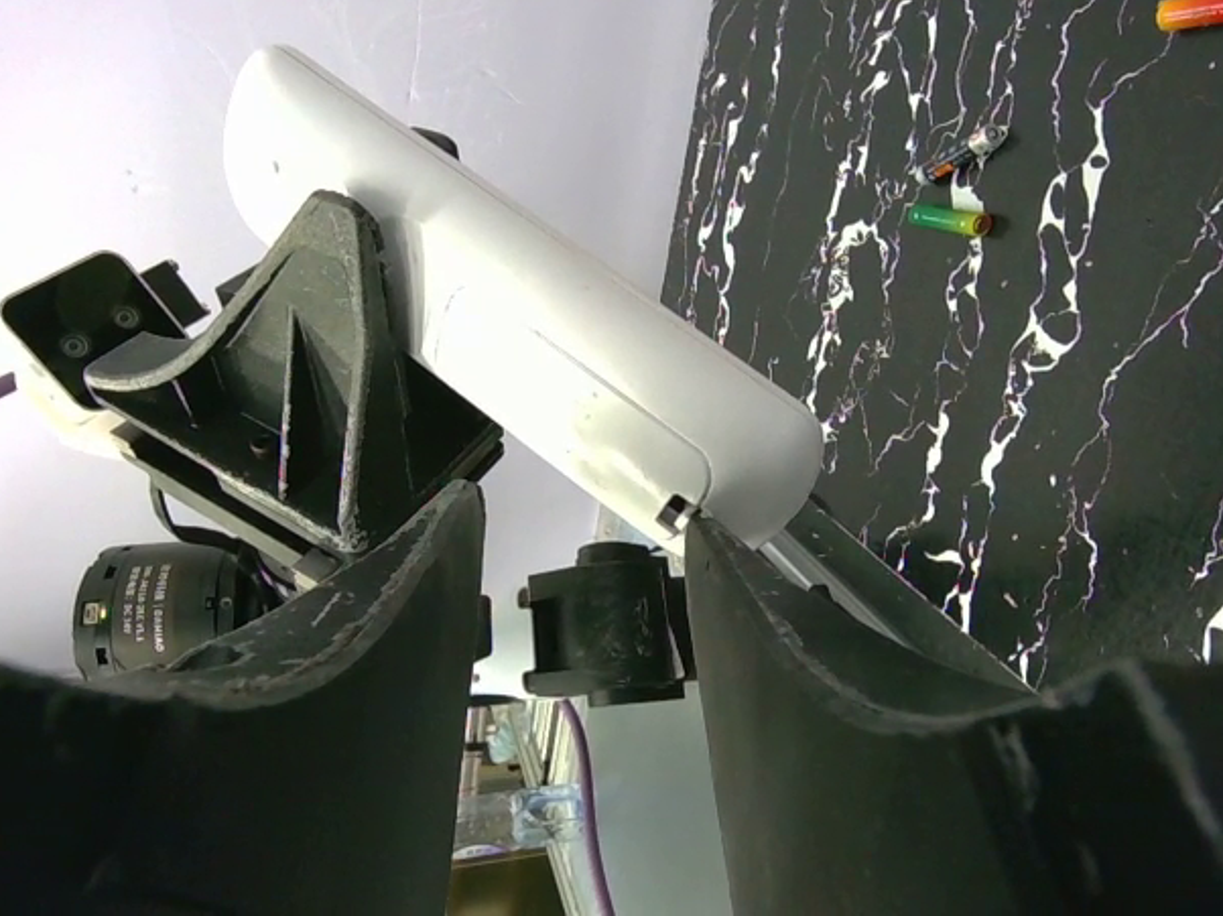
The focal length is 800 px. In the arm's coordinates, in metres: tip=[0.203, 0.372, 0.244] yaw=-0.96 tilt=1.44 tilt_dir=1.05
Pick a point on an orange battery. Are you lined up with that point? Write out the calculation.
Orange battery: pixel (1195, 11)
Where the gripper would land if it went straight down: right of the picture
Offset right in the picture ≈ -0.005 m
Offset up in the picture ≈ 0.177 m
Picture right, in the arm's axes = (cos(yaw), sin(yaw)) = (cos(-0.96), sin(-0.96)) = (0.574, -0.819)
Picture up, in the arm's axes = (-sin(yaw), cos(yaw)) = (0.819, 0.574)
Move = offset right · picture right + offset up · picture up = -0.005 · (0.574, -0.819) + 0.177 · (0.819, 0.574) = (0.142, 0.106) m
Target = tip + move = (0.203, 0.372) + (0.142, 0.106) = (0.345, 0.478) m
Distance to move = √(0.142² + 0.106²) = 0.177 m
Lined up (within 0.02 m)? 0.177 ≥ 0.02, so no
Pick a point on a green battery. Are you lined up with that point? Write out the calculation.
Green battery: pixel (966, 224)
Where the gripper would land if it went straight down: right of the picture
Offset right in the picture ≈ -0.109 m
Offset up in the picture ≈ 0.157 m
Picture right, in the arm's axes = (cos(yaw), sin(yaw)) = (cos(-0.96), sin(-0.96)) = (0.574, -0.819)
Picture up, in the arm's axes = (-sin(yaw), cos(yaw)) = (0.819, 0.574)
Move = offset right · picture right + offset up · picture up = -0.109 · (0.574, -0.819) + 0.157 · (0.819, 0.574) = (0.066, 0.179) m
Target = tip + move = (0.203, 0.372) + (0.066, 0.179) = (0.269, 0.551) m
Distance to move = √(0.066² + 0.179²) = 0.191 m
Lined up (within 0.02 m)? 0.191 ≥ 0.02, so no
